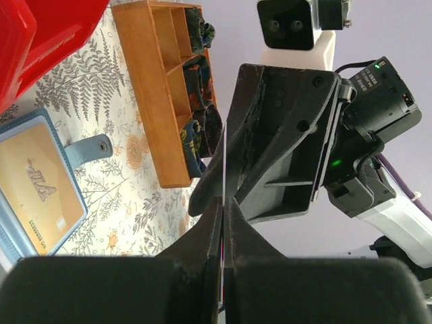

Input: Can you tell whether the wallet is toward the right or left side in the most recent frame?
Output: left
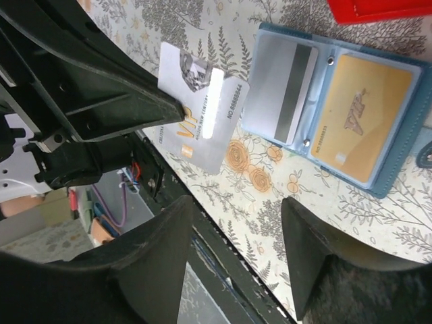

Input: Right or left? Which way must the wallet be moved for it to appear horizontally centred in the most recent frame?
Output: left
